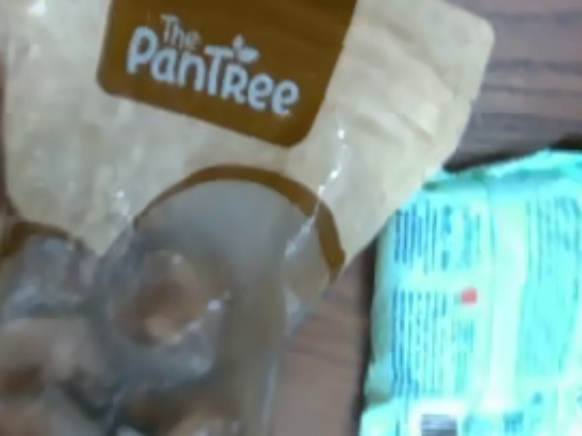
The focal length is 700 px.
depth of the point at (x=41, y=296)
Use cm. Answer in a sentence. Along the camera's viewing axis, the point at (x=41, y=296) is 20.8 centimetres out.
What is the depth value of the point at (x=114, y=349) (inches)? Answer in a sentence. The point at (x=114, y=349) has a depth from the camera of 8.4 inches.
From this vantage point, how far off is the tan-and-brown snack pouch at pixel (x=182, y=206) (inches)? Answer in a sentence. The distance between the lens and the tan-and-brown snack pouch at pixel (x=182, y=206) is 8.1 inches.
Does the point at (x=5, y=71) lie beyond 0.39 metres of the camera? No.
